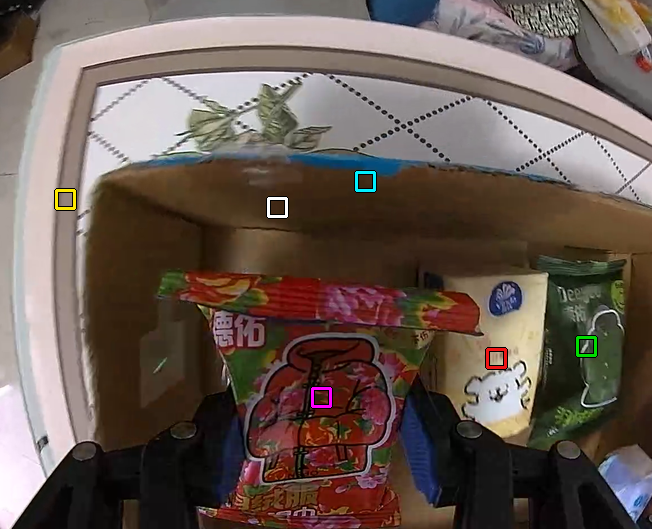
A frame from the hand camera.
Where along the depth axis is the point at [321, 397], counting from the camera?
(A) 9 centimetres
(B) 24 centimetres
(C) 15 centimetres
A
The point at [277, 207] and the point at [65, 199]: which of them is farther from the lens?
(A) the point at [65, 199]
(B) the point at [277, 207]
A
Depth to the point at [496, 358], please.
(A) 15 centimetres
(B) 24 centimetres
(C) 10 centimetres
A
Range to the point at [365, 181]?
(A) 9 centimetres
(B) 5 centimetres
A
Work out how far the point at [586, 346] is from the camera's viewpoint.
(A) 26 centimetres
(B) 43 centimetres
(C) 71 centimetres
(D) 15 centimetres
D
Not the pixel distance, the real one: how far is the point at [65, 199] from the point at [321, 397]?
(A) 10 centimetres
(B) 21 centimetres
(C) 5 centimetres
B
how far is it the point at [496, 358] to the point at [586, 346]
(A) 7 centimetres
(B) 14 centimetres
A
